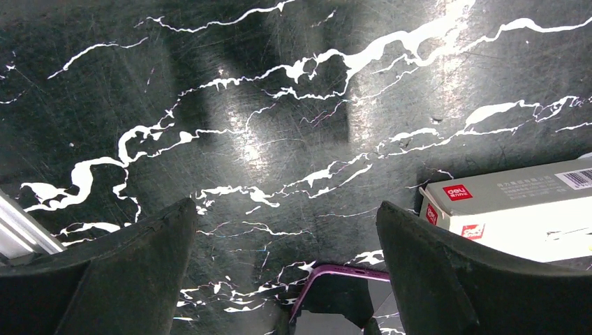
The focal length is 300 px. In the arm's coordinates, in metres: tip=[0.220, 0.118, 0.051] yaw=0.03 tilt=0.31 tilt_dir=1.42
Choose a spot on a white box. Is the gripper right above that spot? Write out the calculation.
White box: pixel (519, 209)
Spot straight below the gripper: (283, 168)
Gap right in the image ≈ 0.127 m
Gap up in the image ≈ -0.009 m
Image right, in the arm's axes = (cos(yaw), sin(yaw)) = (cos(0.03), sin(0.03)) = (1.000, 0.030)
Image up, in the arm's axes = (-sin(yaw), cos(yaw)) = (-0.030, 1.000)
Move = gap right * image right + gap up * image up = 0.127 * (1.000, 0.030) + (-0.009) * (-0.030, 1.000) = (0.127, -0.005) m
Goal = tip + move = (0.220, 0.118) + (0.127, -0.005) = (0.347, 0.113) m
Distance to move = sqrt(0.127^2 + (-0.005)^2) = 0.127 m
Lined up (within 0.02 m)? 0.127 >= 0.02, so no
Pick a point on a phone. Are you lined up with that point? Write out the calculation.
Phone: pixel (346, 303)
Spot straight below the gripper: (283, 168)
Gap right in the image ≈ 0.054 m
Gap up in the image ≈ -0.142 m
Image right, in the arm's axes = (cos(yaw), sin(yaw)) = (cos(0.03), sin(0.03)) = (1.000, 0.030)
Image up, in the arm's axes = (-sin(yaw), cos(yaw)) = (-0.030, 1.000)
Move = gap right * image right + gap up * image up = 0.054 * (1.000, 0.030) + (-0.142) * (-0.030, 1.000) = (0.058, -0.140) m
Goal = tip + move = (0.220, 0.118) + (0.058, -0.140) = (0.278, -0.022) m
Distance to move = sqrt(0.058^2 + (-0.140)^2) = 0.152 m
Lined up (within 0.02 m)? 0.152 >= 0.02, so no
